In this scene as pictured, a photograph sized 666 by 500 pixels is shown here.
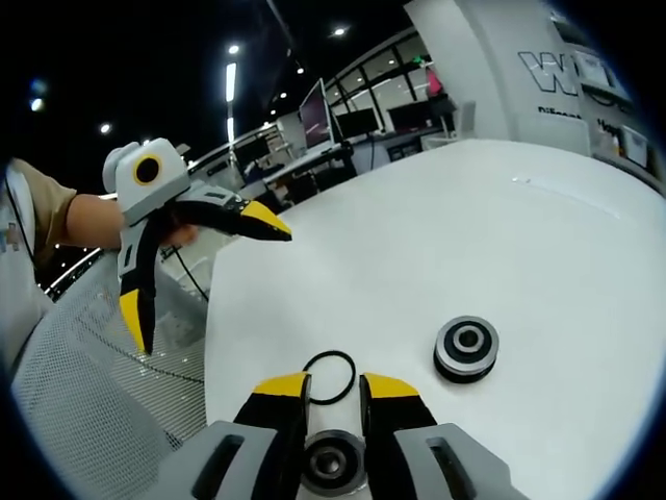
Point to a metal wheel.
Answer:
(333, 461)

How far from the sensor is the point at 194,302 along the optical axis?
0.31 metres

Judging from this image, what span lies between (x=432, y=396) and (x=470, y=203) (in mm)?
284

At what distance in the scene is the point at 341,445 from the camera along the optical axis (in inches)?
3.31

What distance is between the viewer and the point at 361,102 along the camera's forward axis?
332.2 cm

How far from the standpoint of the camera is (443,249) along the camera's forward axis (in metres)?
0.22

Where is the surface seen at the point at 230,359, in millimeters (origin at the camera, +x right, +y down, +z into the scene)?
(-105, 95, 188)

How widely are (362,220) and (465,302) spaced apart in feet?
0.75

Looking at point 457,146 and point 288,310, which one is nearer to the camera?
point 288,310

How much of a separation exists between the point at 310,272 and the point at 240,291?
113mm

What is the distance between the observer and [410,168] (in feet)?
1.82

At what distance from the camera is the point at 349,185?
0.58 m

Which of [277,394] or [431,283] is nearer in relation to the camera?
[277,394]

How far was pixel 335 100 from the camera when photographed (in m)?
3.64

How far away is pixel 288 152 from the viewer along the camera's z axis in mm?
3798

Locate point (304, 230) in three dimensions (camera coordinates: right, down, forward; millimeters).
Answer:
(-57, -62, 401)

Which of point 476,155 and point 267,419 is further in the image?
point 476,155

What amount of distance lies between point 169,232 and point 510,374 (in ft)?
1.05
